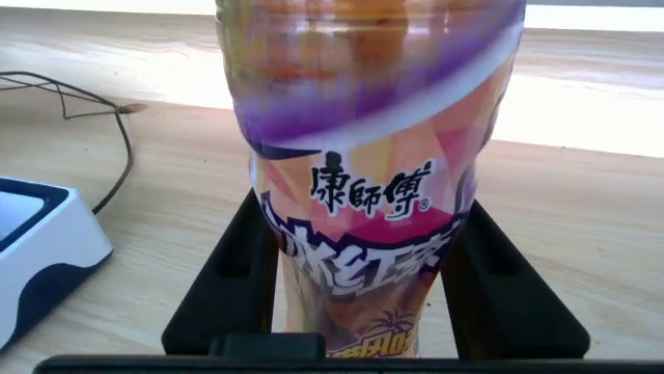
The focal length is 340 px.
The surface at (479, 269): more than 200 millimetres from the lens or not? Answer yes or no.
no
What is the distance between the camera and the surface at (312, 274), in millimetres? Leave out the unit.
90
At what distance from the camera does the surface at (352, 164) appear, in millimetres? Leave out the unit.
69
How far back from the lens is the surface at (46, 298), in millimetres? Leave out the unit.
237
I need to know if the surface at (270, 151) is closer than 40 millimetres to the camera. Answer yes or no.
no
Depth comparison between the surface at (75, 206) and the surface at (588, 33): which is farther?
surface at (588, 33)
